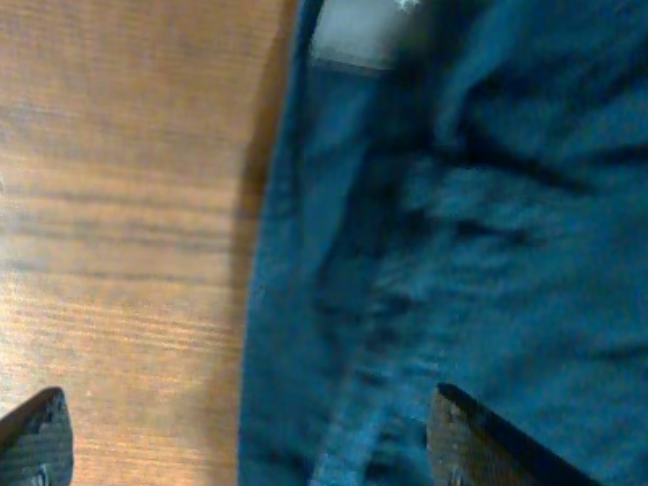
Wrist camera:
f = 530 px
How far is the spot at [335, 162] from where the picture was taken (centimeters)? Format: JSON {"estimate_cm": 13.0}
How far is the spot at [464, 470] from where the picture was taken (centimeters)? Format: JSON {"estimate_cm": 8.4}
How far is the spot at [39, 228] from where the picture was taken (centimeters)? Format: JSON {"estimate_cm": 12.2}
